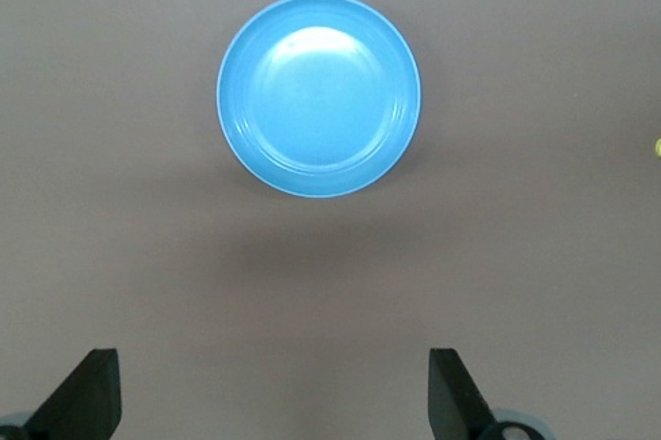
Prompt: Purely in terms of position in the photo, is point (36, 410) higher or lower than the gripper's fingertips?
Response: lower

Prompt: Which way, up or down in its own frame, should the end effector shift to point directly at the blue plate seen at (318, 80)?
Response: up

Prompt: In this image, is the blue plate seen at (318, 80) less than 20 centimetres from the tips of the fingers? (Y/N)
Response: N

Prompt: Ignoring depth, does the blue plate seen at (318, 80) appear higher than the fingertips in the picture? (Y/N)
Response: Y

